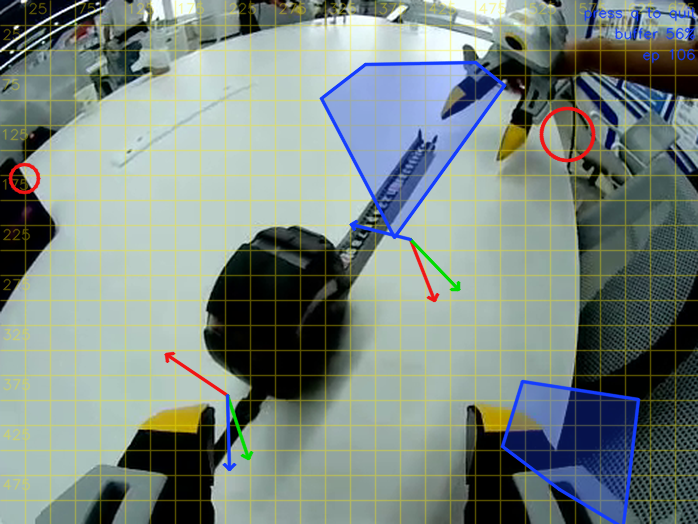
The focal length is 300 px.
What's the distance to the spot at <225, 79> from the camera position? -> It's about 52.5cm away.
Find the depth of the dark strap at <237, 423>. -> Around 15.1cm.
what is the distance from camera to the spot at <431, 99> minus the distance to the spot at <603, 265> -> Roughly 19.9cm farther from the camera.
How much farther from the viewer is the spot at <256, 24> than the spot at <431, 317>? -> By about 86.2cm.
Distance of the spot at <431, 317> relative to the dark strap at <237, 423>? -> ~15.0cm
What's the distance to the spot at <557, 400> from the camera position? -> Approximately 16.6cm.
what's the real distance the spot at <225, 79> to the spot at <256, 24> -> The distance is about 96.3cm.
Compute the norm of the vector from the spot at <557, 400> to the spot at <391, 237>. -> Estimated: 19.5cm.
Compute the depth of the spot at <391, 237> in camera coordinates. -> It's about 25.2cm away.
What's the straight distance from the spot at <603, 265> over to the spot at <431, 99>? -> roughly 38.9cm
